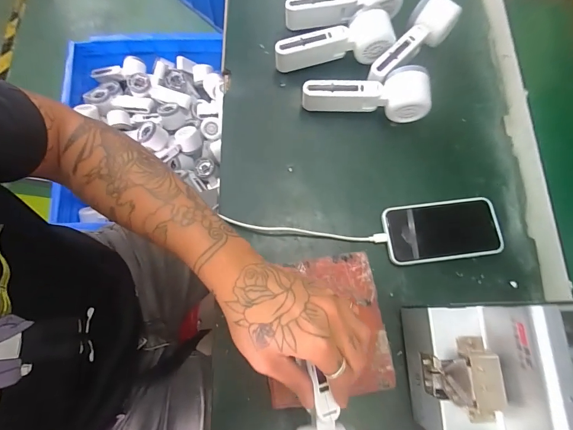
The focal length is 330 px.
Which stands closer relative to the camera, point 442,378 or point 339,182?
point 442,378

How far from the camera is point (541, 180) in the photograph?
0.450m

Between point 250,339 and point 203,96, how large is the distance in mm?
887

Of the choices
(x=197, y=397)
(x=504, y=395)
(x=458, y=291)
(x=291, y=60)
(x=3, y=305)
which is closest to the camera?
(x=3, y=305)

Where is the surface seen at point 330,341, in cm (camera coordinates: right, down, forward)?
(3.5, 10.1, 26.5)

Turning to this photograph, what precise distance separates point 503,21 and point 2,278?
0.712 meters

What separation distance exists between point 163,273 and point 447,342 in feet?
1.390

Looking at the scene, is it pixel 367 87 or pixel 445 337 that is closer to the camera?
pixel 445 337

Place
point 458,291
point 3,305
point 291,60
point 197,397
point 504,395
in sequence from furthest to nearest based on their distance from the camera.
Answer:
point 197,397 > point 291,60 > point 458,291 > point 504,395 > point 3,305

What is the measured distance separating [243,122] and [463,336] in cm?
37.5

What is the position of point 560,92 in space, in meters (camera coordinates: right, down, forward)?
(0.490, -0.219, 0.598)

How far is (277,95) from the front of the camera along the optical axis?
485 millimetres

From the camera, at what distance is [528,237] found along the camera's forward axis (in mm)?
430

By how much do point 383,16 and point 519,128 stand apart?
248mm

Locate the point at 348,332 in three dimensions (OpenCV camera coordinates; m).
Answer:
(0.051, 0.097, 0.275)

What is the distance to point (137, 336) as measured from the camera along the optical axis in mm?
492

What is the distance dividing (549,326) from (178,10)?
1.779 m

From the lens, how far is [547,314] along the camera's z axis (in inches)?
10.46

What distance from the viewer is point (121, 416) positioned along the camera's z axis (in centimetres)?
46.8

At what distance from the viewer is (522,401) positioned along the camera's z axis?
29.1 cm

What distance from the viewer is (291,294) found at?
27.3 cm

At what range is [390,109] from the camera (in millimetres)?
453
